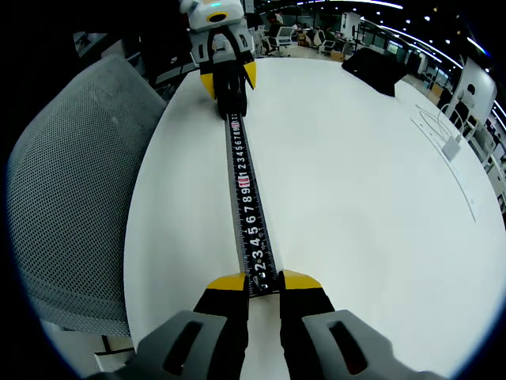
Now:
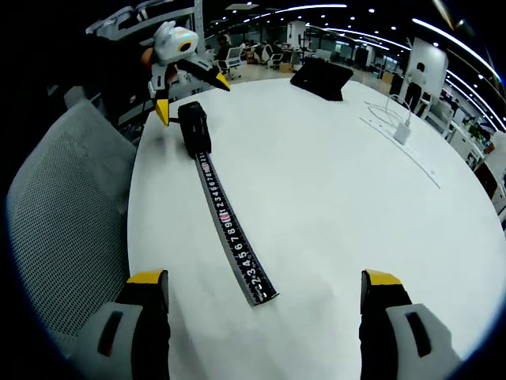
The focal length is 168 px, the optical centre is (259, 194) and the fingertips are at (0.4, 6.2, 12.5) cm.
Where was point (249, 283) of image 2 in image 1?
[251, 268]
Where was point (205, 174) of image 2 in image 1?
[233, 132]
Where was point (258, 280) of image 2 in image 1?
[262, 267]
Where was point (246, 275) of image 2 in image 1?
[250, 257]
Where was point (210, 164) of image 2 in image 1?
[241, 124]
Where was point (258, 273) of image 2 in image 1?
[266, 258]
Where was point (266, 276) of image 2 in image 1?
[274, 264]
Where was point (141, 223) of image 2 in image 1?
[153, 175]
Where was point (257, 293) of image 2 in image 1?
[257, 283]
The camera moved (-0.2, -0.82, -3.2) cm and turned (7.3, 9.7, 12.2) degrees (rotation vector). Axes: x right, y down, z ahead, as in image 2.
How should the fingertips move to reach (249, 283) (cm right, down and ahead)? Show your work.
In image 1: (251, 268)
Lens distortion: too large to triangulate
Estimated depth ≈ 13.9 cm
Right of the camera ≈ -0.9 cm
Down from the camera ≈ 8.2 cm
From the fingertips = (right, down, depth) − fingertips = (-0.9, 8.2, 13.9) − (0.4, 6.2, 12.5) = (-1.3, 2.0, 1.4) cm
Between the fingers? no
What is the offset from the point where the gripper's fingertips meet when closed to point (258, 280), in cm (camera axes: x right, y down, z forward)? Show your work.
In image 1: (262, 267)
Lens distortion: too large to triangulate
Estimated depth ≈ 14.1 cm
Right of the camera ≈ -0.1 cm
Down from the camera ≈ 8.0 cm
From the fingertips = (right, down, depth) − fingertips = (-0.1, 8.0, 14.1) − (0.4, 6.2, 12.5) = (-0.5, 1.8, 1.6) cm
Between the fingers? no
